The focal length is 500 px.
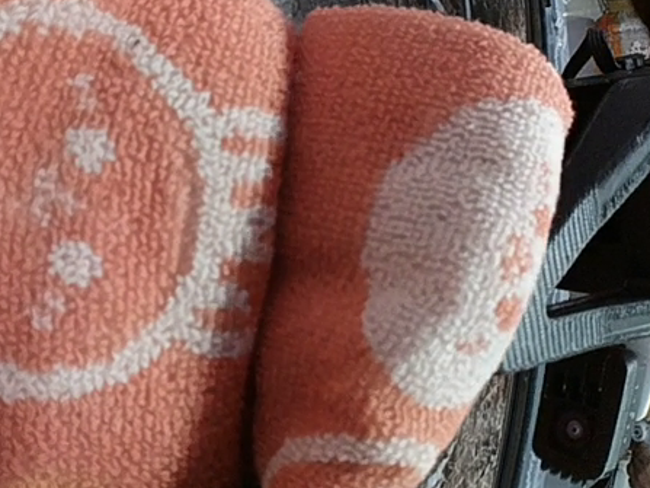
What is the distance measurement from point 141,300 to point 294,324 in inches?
0.97

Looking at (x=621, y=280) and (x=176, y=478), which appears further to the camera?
(x=621, y=280)

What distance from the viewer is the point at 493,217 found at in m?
0.071

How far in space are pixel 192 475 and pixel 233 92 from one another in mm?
55

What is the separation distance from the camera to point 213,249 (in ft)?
0.221

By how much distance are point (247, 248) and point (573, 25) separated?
0.516m

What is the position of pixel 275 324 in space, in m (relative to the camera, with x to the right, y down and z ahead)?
(-0.008, 0.013, 0.077)

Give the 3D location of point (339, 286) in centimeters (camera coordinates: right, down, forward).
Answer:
(0.2, 0.6, 7.5)

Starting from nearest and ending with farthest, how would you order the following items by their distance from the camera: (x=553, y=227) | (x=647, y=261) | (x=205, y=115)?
(x=205, y=115) < (x=553, y=227) < (x=647, y=261)

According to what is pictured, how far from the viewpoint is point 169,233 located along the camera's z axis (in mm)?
62

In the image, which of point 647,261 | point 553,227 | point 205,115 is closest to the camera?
point 205,115

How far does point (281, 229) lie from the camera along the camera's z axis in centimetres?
7.8

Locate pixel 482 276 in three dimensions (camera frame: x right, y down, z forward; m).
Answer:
(0.023, 0.005, 0.070)

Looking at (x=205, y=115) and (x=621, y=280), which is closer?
(x=205, y=115)

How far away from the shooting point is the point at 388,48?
0.077 metres

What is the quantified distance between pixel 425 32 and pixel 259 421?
0.068 metres

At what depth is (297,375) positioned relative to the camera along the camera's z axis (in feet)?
0.238

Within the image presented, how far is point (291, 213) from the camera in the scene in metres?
0.077

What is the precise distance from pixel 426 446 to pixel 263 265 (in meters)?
0.037

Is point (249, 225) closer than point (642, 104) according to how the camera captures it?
Yes

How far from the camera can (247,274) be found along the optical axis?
0.073 m

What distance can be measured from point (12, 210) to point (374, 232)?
50 millimetres

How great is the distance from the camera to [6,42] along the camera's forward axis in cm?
4.6
